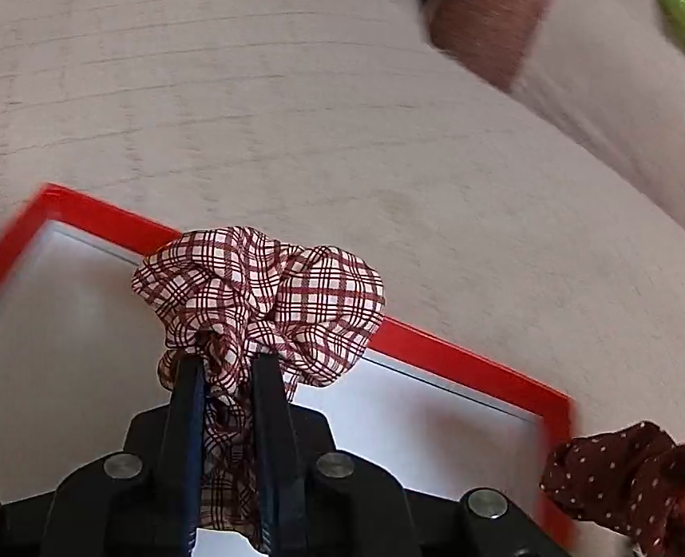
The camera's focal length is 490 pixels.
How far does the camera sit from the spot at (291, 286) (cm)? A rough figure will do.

13

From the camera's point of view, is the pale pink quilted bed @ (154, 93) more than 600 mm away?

no

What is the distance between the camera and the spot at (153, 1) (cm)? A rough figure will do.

30

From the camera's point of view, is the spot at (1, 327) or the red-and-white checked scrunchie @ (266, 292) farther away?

spot at (1, 327)

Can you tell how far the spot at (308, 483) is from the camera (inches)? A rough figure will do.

3

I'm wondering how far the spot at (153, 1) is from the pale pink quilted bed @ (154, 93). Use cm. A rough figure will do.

11

